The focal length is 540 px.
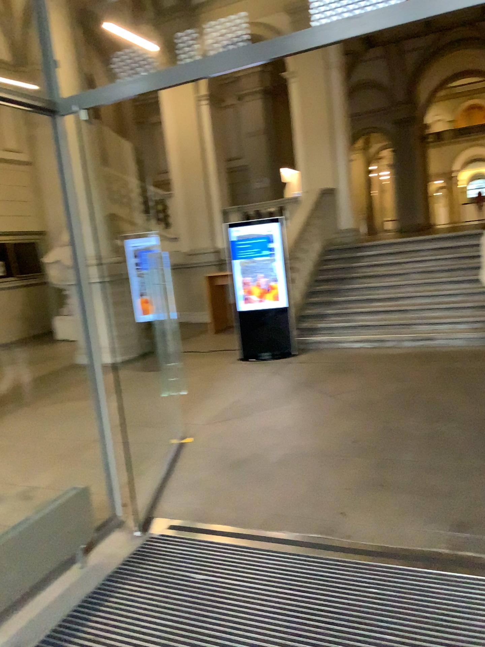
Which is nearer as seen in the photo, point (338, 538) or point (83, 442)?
point (338, 538)

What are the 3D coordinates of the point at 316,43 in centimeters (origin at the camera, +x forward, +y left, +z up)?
(228, -31, 118)

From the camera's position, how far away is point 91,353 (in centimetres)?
295

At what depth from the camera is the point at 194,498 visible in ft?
10.8

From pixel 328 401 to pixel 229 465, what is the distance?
145 centimetres

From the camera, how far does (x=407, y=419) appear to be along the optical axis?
4.20 metres

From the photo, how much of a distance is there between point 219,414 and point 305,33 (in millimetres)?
3369

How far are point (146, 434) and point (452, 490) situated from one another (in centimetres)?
250

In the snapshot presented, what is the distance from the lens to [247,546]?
2.70 metres

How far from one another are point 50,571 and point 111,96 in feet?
7.65

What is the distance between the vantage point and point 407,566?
7.91ft

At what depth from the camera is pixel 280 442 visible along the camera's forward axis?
4.06 meters

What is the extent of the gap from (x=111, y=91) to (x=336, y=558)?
252 cm

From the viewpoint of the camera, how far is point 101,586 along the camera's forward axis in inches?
98.7

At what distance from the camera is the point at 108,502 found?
3178 mm

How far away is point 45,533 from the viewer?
2461 millimetres

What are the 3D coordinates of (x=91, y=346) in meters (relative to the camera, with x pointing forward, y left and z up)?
(2.95, 0.84, -0.14)

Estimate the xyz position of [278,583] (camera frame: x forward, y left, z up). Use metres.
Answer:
(2.38, -0.15, -1.16)

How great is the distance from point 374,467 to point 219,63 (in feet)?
8.23
